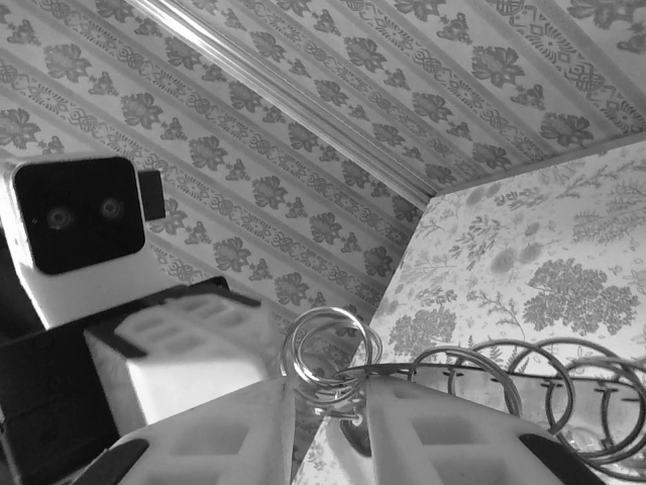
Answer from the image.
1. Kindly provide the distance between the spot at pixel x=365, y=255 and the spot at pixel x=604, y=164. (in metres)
0.462 m
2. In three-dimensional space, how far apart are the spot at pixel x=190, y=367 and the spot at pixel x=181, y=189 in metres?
0.669 m
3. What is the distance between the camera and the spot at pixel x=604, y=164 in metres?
0.471 m
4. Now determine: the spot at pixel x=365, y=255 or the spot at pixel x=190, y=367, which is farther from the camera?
the spot at pixel x=365, y=255
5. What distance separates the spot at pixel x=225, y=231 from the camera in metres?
0.744 m
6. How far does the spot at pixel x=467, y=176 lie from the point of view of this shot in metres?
0.761 m
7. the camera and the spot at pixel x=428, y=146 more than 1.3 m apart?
nope
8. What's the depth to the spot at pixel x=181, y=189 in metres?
0.721 m
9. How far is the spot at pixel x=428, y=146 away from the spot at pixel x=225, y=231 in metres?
0.412 m
